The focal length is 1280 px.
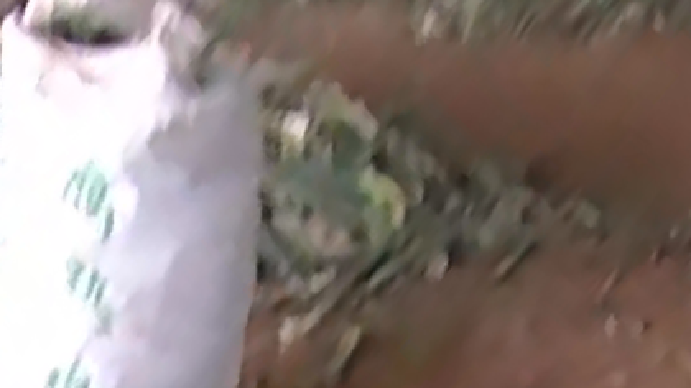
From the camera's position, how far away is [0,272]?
1721 millimetres

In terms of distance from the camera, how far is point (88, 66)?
161.6 cm

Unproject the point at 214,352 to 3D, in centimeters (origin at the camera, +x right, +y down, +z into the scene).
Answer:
(-18.4, 22.3, 178.0)

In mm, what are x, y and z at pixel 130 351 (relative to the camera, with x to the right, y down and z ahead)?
(-288, 211, 1694)

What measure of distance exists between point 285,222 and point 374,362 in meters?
0.663

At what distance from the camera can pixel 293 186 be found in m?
2.978

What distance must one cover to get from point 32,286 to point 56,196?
13.7 centimetres

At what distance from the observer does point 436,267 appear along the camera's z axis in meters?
2.809

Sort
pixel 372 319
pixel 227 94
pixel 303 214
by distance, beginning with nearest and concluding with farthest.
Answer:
1. pixel 227 94
2. pixel 372 319
3. pixel 303 214

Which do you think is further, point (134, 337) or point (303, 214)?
point (303, 214)

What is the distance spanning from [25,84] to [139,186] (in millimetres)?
215

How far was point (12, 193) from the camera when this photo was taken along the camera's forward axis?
1694 mm

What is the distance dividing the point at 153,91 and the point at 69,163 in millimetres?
148

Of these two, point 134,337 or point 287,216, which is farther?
point 287,216

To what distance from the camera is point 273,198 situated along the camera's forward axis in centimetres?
296.1

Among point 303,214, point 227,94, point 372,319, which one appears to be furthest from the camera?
point 303,214

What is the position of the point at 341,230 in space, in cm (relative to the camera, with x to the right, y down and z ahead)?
(-1.0, 8.5, 293.4)

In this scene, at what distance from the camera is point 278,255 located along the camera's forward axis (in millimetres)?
2753

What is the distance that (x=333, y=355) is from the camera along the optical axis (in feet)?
7.499

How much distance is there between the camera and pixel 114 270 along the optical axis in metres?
1.644

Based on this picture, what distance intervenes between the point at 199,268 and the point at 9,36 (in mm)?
401

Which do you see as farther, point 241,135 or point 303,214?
point 303,214

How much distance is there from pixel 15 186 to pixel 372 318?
1127 mm
